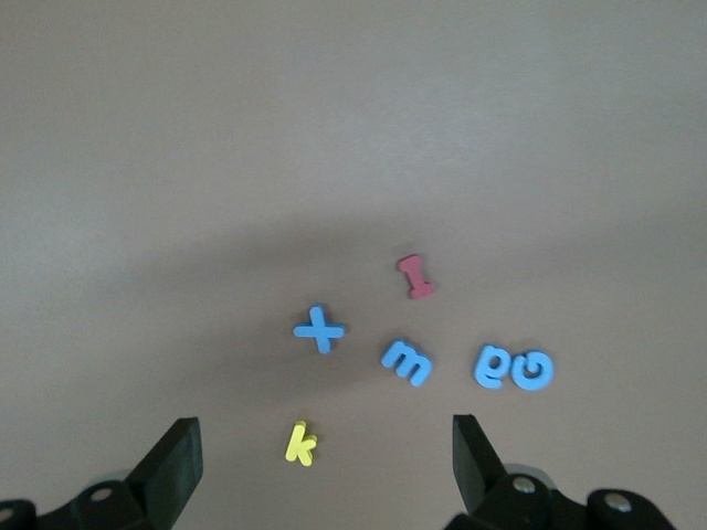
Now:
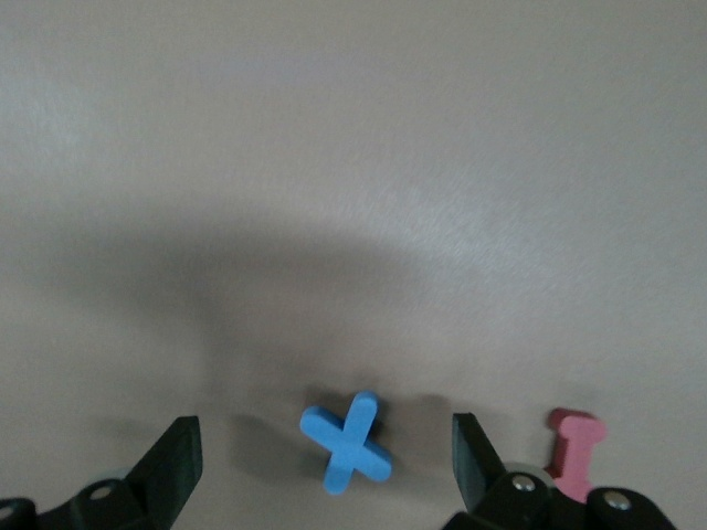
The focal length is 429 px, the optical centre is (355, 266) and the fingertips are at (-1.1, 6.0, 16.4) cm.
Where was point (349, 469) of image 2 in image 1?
[326, 339]
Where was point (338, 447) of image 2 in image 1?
[316, 333]
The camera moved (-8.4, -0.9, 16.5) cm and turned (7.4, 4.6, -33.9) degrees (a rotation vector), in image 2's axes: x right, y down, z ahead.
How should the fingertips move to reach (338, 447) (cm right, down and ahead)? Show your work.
Match in image 1: (316, 333)
Lens distortion: small
Corrected for the turn = (316, 333) rotated by (-7.4, -4.6, 33.9) degrees = (233, 344)
Disparity in x = 233 − 338 = -105 px
Pixels from centre = 233 − 355 = -122 px
Depth = (focal length × move right − pixels from centre × move ahead) ÷ disparity = (429 × (-8.4) − (-122) × 16.5) ÷ (-105) = (-3603.6 − (-2013)) ÷ (-105) = -1590.6 ÷ (-105) = 15.1 cm
Right of the camera = (x − centre x) × depth ÷ focal length = (338 − 355) × 15.1 ÷ 429 = -0.6 cm
Down from the camera = (y − centre y) × depth ÷ focal length = (447 − 266) × 15.1 ÷ 429 = 6.4 cm
From the fingertips = (right, down, depth) − fingertips = (-0.6, 6.4, 15.1) − (-1.1, 6.0, 16.4) = (0.5, 0.4, -1.3) cm
Between the fingers? yes
